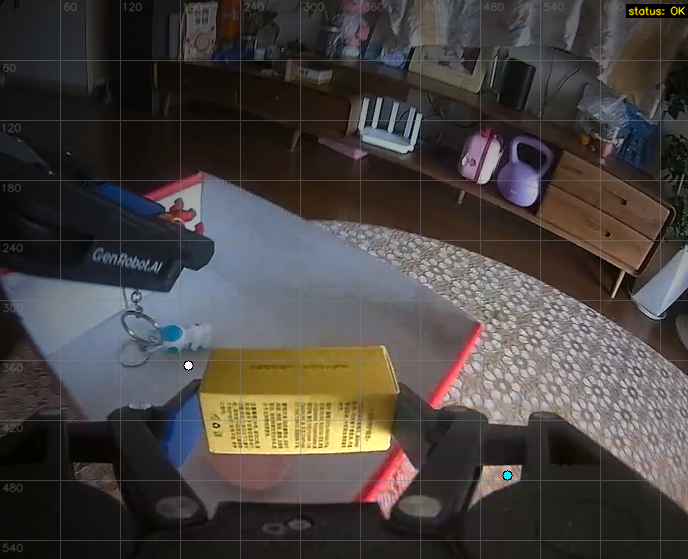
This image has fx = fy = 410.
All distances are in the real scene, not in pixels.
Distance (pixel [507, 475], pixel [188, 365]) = 11.1 in
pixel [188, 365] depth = 12.6 in
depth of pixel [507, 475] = 11.6 in
